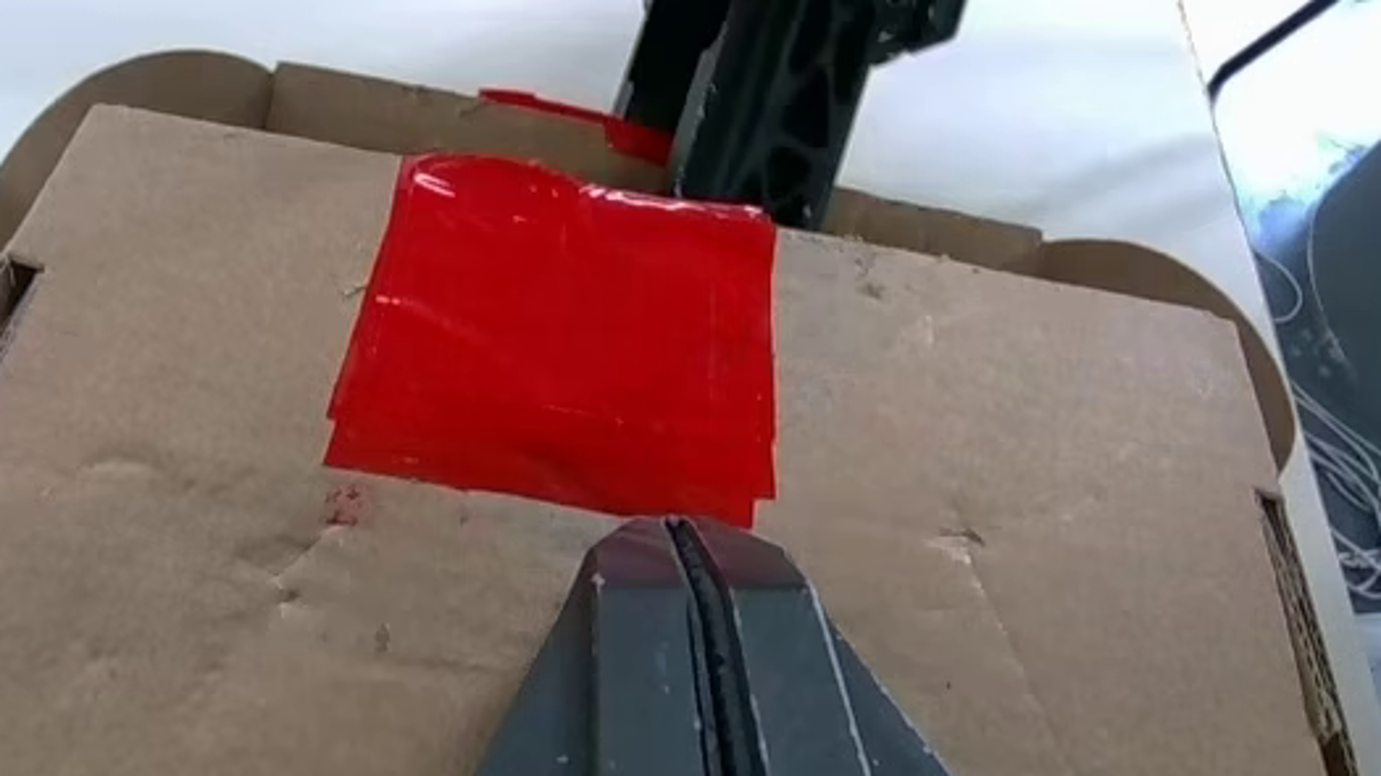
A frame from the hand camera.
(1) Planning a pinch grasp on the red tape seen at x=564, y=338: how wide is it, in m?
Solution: 0.047 metres.
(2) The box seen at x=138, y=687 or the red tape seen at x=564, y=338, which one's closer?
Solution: The box.
